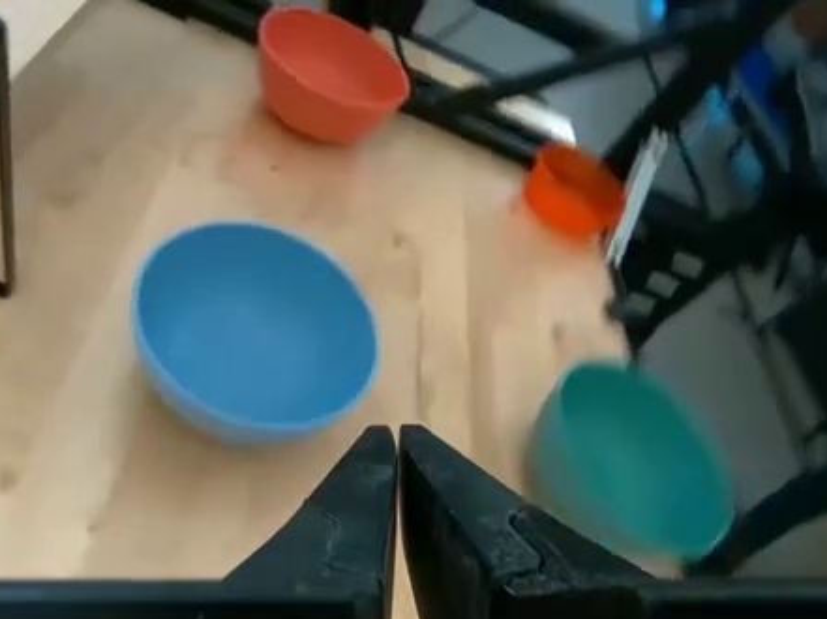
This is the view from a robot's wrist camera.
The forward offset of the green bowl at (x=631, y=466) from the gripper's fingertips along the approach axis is 12.8 inches.
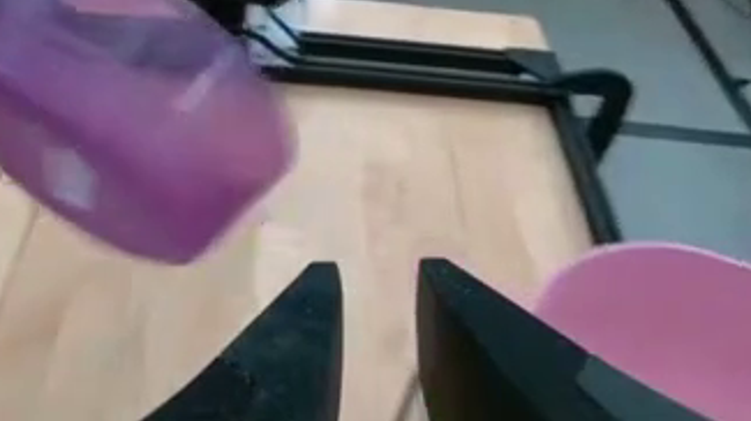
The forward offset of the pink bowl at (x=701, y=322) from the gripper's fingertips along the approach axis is 6.6 inches.
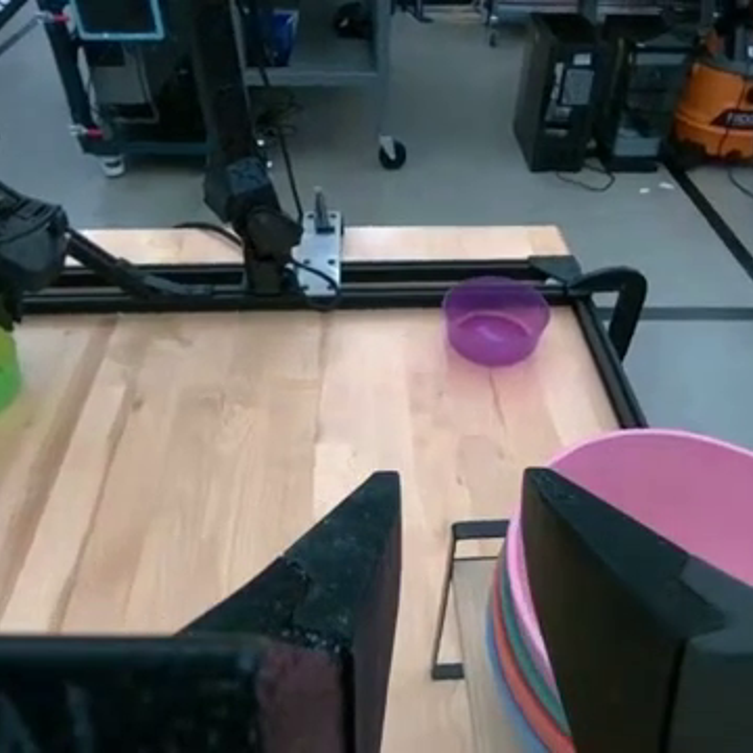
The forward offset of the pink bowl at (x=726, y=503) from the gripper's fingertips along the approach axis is 6.6 inches.
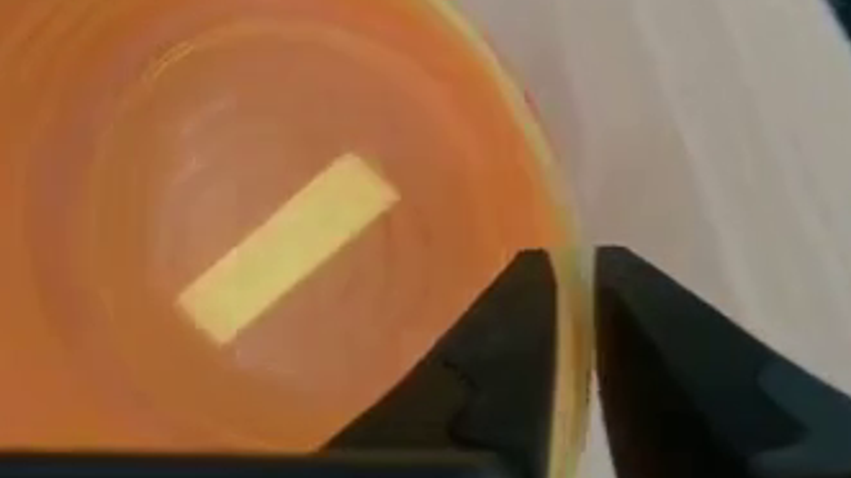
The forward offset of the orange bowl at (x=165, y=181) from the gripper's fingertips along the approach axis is 2.2 inches.
